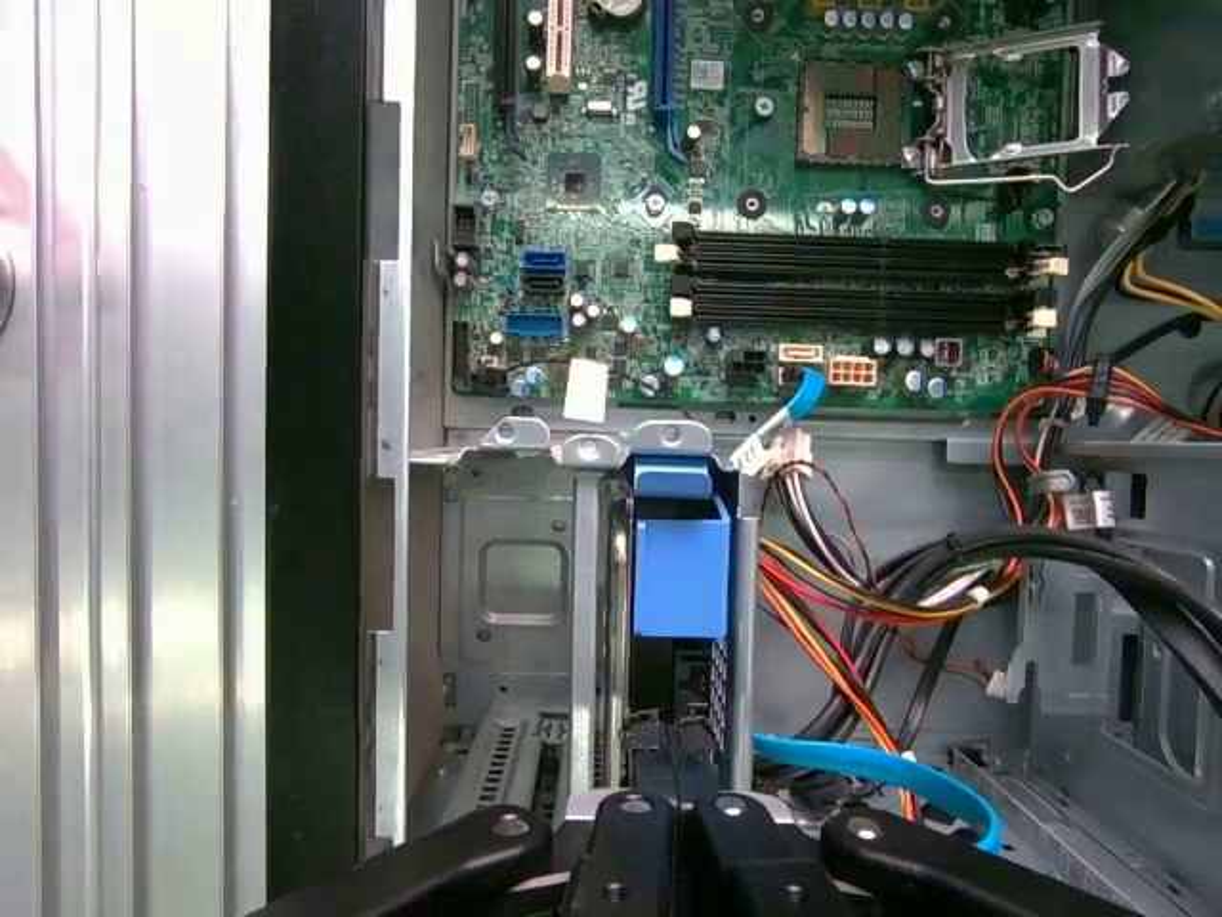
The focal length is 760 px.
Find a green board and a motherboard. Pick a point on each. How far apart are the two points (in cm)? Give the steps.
Green board: pixel (732, 65), depth ≈ 30.2 cm
Motherboard: pixel (697, 214), depth ≈ 30.3 cm
Offset in the image plane ≈ 6.1 cm
Depth offset = 30.3 − 30.2 = 0.1 cm
Straight-line distance = √(offset in the image plane² + depth offset²) = √(6.1² + 0.1²) = 6.1 cm
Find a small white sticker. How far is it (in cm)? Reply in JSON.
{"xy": [587, 373], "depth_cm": 25.6}
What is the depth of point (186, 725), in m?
0.33
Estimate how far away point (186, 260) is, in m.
0.32
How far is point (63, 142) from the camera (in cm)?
31.5
